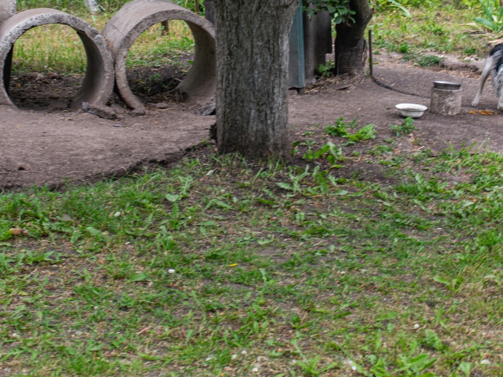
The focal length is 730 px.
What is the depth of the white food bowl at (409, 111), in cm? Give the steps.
Opposite edges: (394, 106), (427, 109)
Actual span ≈ 29.0 cm
Apparent span = √((427 − 394)² + (109 − 106)²) = 33 px
Depth = focal length × actual span / apparent span = 730 × 29.0 / 33 = 641.5 cm
